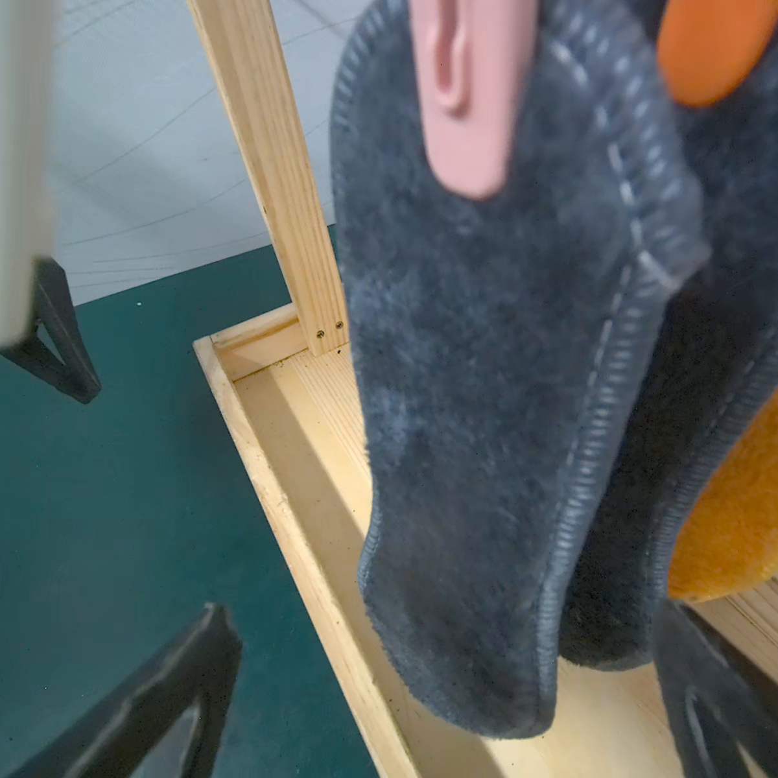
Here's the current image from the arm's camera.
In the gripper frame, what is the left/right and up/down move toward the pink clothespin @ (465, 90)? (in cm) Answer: Right: 0.3 centimetres; up: 9.4 centimetres.
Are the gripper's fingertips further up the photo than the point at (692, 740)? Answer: Yes.
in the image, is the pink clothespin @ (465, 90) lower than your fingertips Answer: No.
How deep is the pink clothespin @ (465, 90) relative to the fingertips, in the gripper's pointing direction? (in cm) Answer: Approx. 0.6 centimetres.
